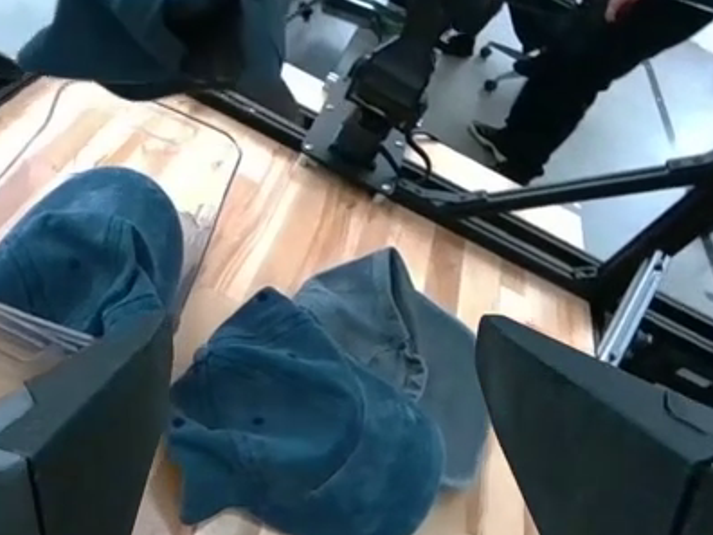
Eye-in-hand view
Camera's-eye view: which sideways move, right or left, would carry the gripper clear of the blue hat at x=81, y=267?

right

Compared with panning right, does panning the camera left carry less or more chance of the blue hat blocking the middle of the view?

more

